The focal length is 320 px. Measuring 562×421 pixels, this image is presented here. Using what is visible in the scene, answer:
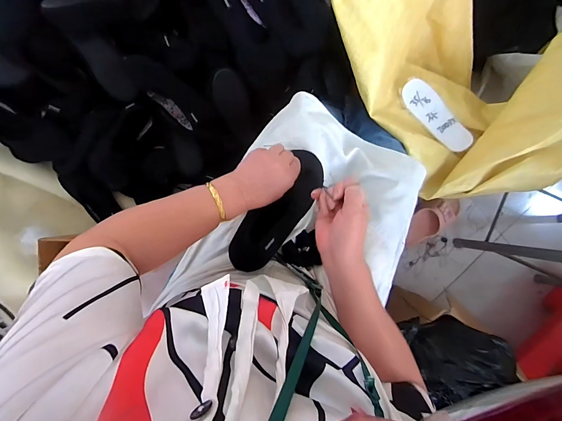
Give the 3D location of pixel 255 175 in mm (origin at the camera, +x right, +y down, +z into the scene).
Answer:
(-37, -50, 462)

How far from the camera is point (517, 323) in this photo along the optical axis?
1121mm

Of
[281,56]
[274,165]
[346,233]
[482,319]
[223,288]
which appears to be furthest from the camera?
[482,319]

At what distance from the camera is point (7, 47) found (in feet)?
2.198

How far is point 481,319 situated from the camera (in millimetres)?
1182

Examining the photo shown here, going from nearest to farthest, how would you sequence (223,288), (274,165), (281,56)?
(223,288)
(274,165)
(281,56)

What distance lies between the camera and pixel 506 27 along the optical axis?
0.903 meters

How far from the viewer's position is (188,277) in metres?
0.528

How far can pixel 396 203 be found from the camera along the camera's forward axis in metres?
0.584

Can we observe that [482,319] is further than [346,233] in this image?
Yes

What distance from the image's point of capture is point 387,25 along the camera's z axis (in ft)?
2.094

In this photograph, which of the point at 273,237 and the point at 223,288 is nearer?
the point at 223,288

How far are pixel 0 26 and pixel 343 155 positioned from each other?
74.3cm

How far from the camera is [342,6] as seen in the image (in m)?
0.616

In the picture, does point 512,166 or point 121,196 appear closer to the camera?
point 512,166

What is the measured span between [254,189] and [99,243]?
20.8 centimetres

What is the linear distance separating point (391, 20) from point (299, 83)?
0.233 m

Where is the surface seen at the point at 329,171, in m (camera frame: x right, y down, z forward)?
(0.095, -0.076, 0.632)

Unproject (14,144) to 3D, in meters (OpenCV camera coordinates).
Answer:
(-0.644, -0.159, 0.776)

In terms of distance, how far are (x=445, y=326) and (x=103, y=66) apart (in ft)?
3.143

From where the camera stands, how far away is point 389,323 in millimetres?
438

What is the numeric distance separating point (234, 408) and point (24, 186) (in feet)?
3.407

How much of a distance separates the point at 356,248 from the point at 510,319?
1.059 meters
